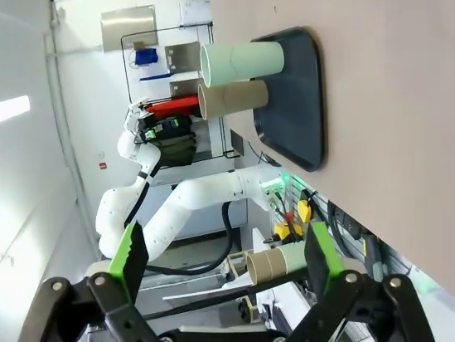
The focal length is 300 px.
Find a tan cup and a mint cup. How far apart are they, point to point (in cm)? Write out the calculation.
Tan cup: pixel (240, 96), depth ≈ 67.8 cm
Mint cup: pixel (225, 63), depth ≈ 54.1 cm
Offset in the image plane ≈ 5.3 cm
Depth offset = 67.8 - 54.1 = 13.7 cm
Distance = sqrt(offset in the image plane^2 + depth offset^2) = sqrt(5.3^2 + 13.7^2) = 14.7 cm
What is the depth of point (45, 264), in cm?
259.4
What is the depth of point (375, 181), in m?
0.371
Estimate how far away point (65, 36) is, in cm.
370.5
